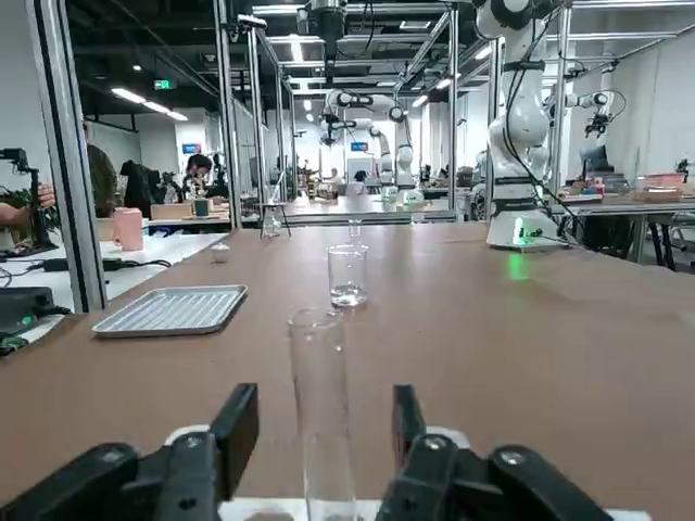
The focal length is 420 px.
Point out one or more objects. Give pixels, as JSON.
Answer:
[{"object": "tall clear glass test tube", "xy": [321, 413]}]

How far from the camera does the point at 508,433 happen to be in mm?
368

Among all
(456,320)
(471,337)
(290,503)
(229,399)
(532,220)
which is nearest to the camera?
(229,399)

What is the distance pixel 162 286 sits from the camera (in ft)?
3.054

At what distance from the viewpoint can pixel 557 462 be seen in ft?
1.077

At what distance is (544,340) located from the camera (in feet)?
1.849

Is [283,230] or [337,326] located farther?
[283,230]

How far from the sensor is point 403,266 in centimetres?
105.2

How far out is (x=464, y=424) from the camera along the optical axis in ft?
1.256

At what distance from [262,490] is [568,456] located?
0.242m

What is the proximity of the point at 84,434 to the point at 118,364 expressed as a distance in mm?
159

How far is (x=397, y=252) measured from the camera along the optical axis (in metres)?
1.239

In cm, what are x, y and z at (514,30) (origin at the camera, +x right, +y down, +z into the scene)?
(41.4, -59.3, 105.0)

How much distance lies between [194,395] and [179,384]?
1.48 inches

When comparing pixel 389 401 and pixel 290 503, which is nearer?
pixel 290 503

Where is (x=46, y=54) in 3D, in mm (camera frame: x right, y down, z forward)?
(-467, -327, 645)

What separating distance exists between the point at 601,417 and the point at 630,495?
101 millimetres

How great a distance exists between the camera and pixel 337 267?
75.5cm
